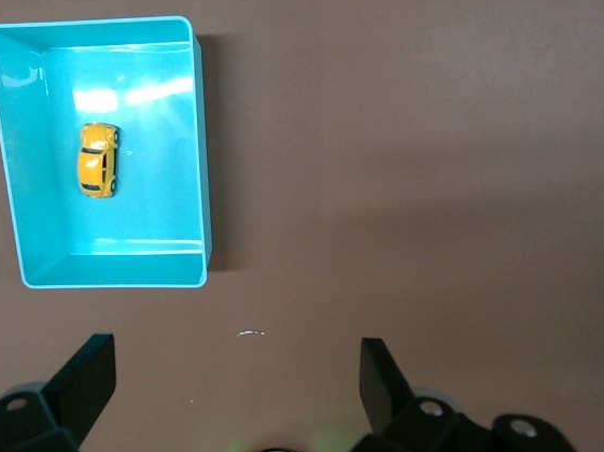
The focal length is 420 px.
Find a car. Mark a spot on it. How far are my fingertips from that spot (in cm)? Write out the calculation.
Where the fingertips would meet: pixel (238, 361), depth: about 16.4 cm
Car: pixel (100, 137), depth: about 56.7 cm
Forward = object depth - fingertip depth = 56.7 - 16.4 = 40.3 cm
Right of the fingertips: about -21.4 cm
Down from the fingertips: about -15.3 cm
Total distance = sqrt(forward^2 + right^2 + down^2) = sqrt(40.3^2 + (-21.4)^2 + (-15.3)^2) = 48.1 cm
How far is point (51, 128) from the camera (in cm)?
59.1
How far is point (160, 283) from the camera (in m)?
0.530
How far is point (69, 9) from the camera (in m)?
0.556
